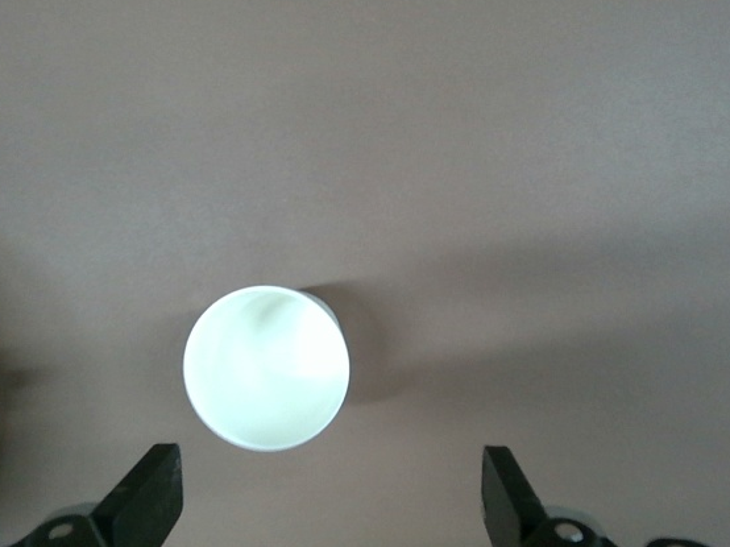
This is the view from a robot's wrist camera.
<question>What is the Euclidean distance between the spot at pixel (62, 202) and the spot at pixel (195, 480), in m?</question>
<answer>0.195m.</answer>
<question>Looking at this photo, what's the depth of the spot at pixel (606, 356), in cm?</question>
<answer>31.2cm.</answer>
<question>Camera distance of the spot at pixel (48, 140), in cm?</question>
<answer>31.4cm.</answer>
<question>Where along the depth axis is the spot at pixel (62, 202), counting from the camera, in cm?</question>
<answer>31.6cm.</answer>
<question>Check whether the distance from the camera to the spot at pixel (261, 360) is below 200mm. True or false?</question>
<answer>False.</answer>
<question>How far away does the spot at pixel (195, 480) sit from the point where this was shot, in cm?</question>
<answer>32.5cm.</answer>
